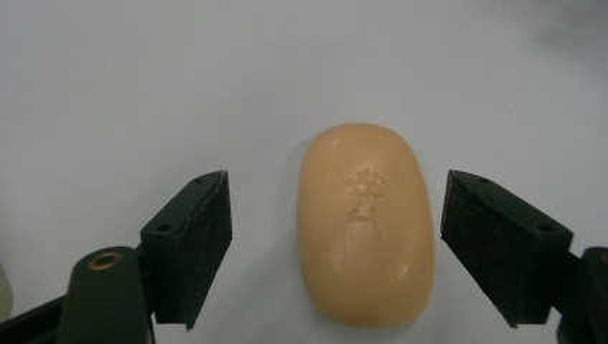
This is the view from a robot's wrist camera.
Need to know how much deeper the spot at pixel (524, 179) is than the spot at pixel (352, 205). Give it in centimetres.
2.8 centimeters
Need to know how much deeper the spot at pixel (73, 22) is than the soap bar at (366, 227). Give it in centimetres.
9.9 centimeters
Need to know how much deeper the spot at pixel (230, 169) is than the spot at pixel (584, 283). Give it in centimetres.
10.7 centimeters
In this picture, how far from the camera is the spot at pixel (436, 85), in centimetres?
18.7 centimeters
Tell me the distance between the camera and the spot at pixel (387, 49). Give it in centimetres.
20.1 centimeters
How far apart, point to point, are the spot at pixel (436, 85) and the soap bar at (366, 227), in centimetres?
11.1 centimeters
